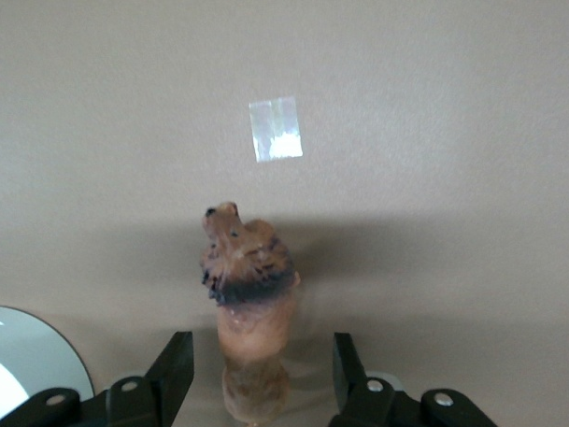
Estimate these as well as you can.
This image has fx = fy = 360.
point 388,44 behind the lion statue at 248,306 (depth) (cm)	4.7
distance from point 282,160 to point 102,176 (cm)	9.5
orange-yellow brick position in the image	No orange-yellow brick visible.
